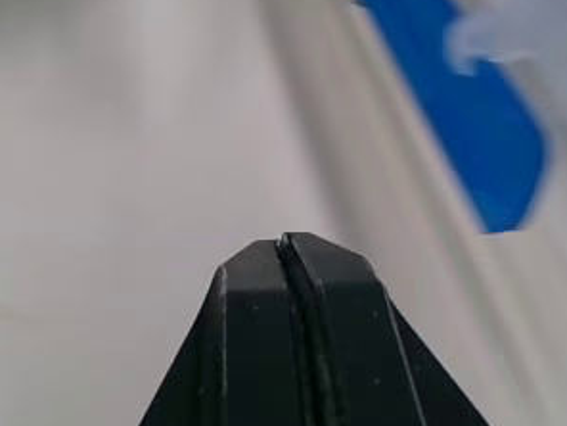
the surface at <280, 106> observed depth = 0.247 m
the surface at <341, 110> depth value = 0.240 m
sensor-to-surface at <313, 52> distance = 0.259 m
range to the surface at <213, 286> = 0.079 m
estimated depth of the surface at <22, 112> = 0.278 m
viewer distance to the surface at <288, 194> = 0.224 m
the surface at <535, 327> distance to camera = 0.181 m
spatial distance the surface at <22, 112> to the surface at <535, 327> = 0.195 m
